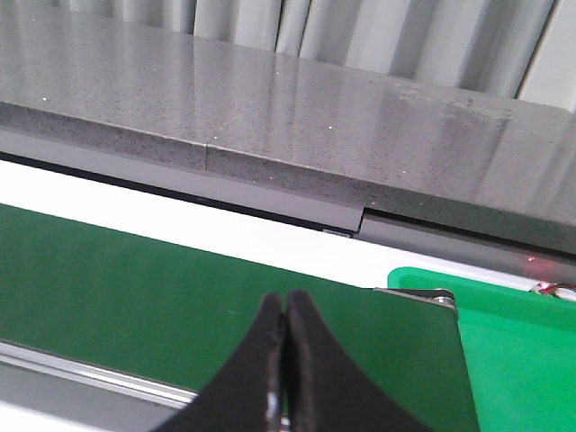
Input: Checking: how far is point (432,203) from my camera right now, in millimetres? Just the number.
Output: 535
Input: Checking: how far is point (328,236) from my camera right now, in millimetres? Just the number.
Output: 574
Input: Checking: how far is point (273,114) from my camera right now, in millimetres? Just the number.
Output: 671
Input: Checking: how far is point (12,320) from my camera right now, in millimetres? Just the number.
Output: 321
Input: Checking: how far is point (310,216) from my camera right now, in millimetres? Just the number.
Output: 583
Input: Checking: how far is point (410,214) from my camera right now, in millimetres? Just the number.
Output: 545
